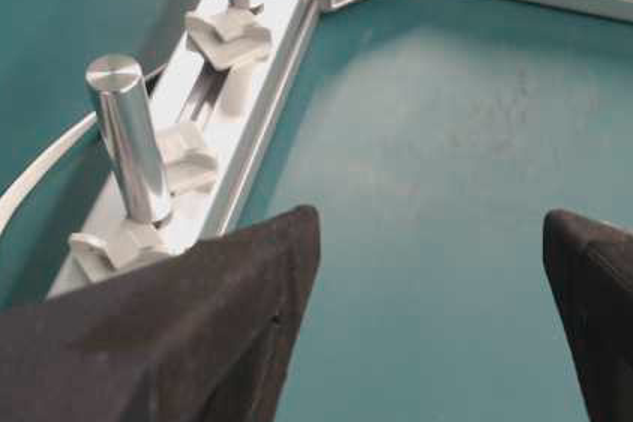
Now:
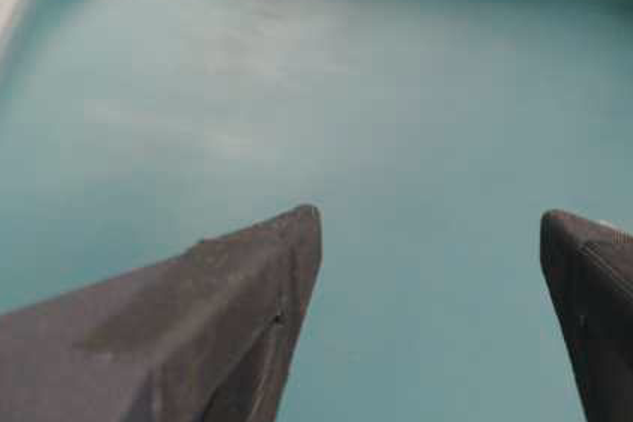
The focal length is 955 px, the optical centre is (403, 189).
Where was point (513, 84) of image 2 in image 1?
out of view
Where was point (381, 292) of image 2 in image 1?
out of view
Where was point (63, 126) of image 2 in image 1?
[338, 182]
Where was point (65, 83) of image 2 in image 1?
[338, 142]
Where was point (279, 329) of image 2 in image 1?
on the gripper
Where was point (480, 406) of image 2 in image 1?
out of view
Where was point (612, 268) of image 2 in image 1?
on the gripper
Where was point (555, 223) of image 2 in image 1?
on the gripper
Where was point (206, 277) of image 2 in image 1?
on the gripper
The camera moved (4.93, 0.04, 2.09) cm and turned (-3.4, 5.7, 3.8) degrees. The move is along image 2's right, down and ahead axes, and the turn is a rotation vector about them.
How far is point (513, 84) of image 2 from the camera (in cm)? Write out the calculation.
Same point in image 1: out of view, so can't triangulate
Depth ≈ 31.2 cm
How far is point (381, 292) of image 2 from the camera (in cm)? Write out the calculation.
Same point in image 1: out of view, so can't triangulate
Depth ≈ 26.5 cm
